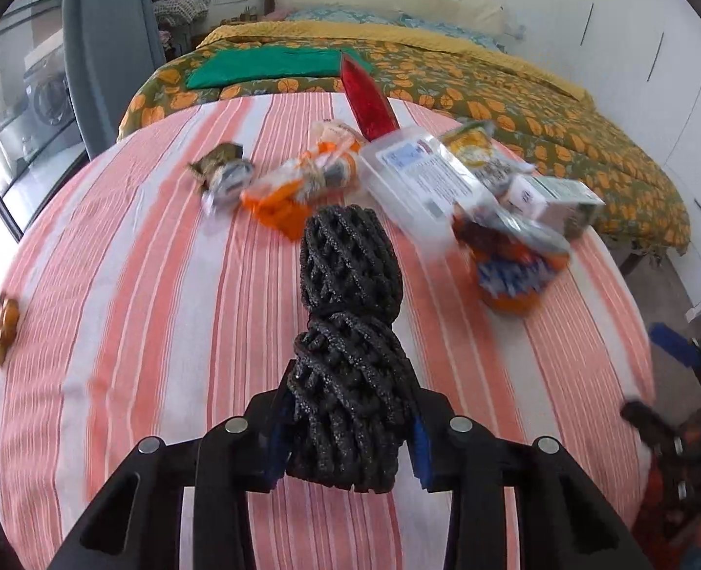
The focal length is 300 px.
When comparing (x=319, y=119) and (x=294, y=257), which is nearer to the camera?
(x=294, y=257)

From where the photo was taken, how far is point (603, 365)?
16.1 cm

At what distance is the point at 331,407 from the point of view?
0.08 meters

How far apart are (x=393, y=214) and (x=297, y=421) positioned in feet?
0.51

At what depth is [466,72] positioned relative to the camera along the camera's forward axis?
24.86 inches

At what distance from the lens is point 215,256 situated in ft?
0.60

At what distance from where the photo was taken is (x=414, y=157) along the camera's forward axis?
0.19m

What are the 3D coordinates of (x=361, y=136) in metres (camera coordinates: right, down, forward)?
(0.010, -0.133, 0.246)

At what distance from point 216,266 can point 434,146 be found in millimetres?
169

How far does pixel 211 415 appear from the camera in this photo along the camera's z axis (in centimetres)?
12.5

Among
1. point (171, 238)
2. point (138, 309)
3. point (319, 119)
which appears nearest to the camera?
point (138, 309)

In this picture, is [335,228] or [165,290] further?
[165,290]

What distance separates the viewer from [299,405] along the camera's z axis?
0.283 ft

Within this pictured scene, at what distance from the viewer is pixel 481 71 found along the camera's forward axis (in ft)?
2.30

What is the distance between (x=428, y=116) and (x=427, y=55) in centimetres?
58.8

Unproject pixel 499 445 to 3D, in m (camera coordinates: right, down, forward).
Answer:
(0.042, 0.044, 0.067)

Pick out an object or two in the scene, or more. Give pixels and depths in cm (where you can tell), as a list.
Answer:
- orange wrapper [298, 184]: 18.7 cm
- black foam net [348, 283]
- small crumpled wrapper [222, 174]: 18.7 cm
- red wrapper [367, 103]: 21.9 cm
- clear plastic box [419, 174]

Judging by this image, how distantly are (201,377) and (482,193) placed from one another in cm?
20.1
